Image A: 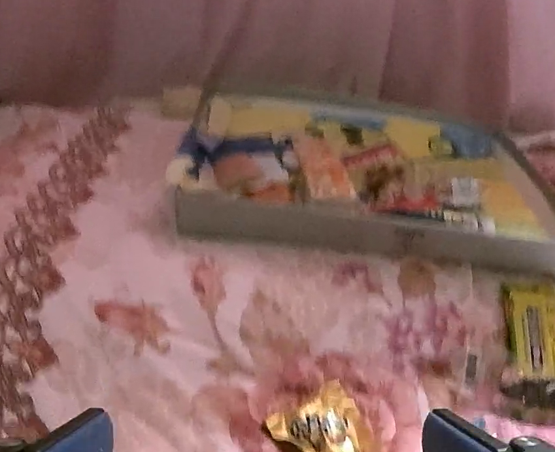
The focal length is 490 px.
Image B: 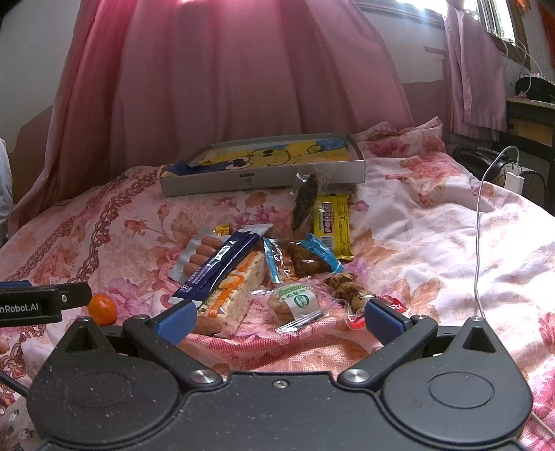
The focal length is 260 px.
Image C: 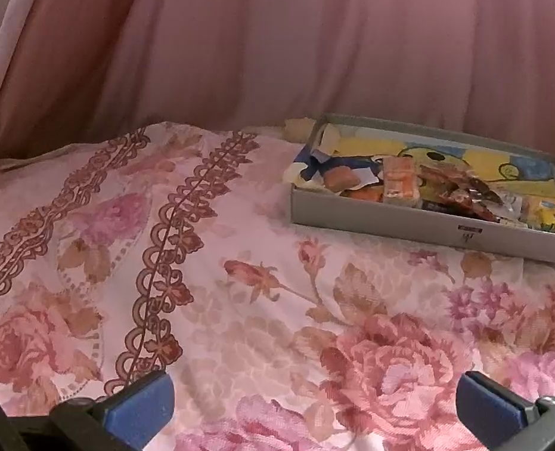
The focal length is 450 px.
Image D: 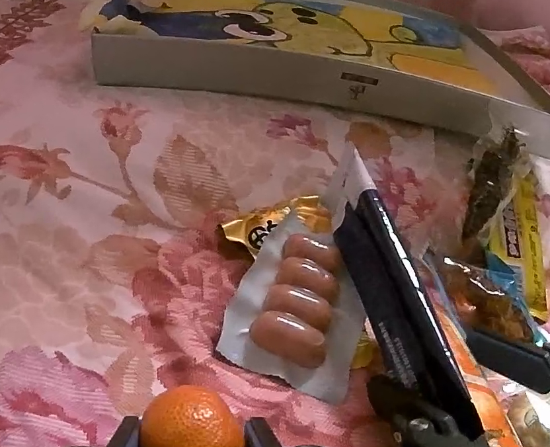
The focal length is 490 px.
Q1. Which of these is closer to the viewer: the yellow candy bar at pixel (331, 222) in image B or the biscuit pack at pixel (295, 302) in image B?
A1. The biscuit pack, it seems.

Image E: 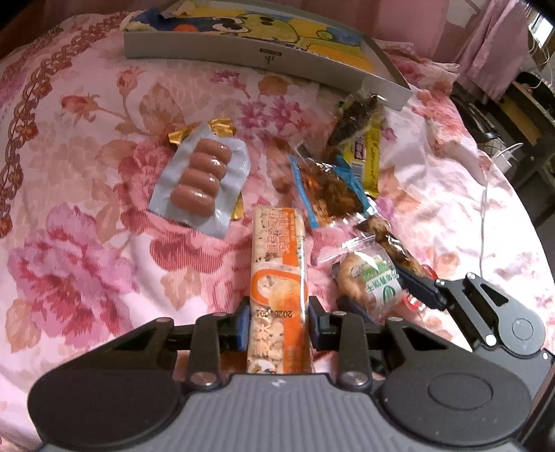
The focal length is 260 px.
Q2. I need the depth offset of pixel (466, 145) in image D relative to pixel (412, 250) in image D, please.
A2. By about 52 millimetres.

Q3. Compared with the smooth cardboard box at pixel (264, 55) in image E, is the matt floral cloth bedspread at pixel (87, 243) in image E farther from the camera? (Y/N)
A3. N

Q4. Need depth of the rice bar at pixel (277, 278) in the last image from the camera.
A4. The depth is 145 millimetres.

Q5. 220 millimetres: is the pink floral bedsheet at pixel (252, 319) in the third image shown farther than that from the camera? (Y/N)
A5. Y

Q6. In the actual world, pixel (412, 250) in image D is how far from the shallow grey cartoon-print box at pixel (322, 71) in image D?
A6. Just about 124 millimetres.

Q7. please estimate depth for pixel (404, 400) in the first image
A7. 313 millimetres.

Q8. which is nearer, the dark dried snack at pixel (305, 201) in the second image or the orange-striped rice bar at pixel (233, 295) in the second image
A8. The orange-striped rice bar, it seems.

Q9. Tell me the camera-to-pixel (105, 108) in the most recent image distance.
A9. Maybe 182 millimetres.

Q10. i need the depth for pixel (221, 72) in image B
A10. The depth is 618 millimetres.

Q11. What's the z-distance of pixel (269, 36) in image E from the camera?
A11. Looks like 295 millimetres.

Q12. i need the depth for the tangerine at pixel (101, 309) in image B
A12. It's about 233 millimetres away.

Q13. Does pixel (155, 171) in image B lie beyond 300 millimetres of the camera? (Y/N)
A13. Y

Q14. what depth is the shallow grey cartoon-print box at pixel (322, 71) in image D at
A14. Depth: 303 millimetres.

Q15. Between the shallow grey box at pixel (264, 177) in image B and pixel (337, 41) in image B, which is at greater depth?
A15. The more distant is pixel (337, 41) in image B.

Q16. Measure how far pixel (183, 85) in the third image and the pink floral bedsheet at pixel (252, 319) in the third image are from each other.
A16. Around 455 millimetres.

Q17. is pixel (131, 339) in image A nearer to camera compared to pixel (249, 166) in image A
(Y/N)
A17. Y

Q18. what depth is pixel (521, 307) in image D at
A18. I'd estimate 278 millimetres.

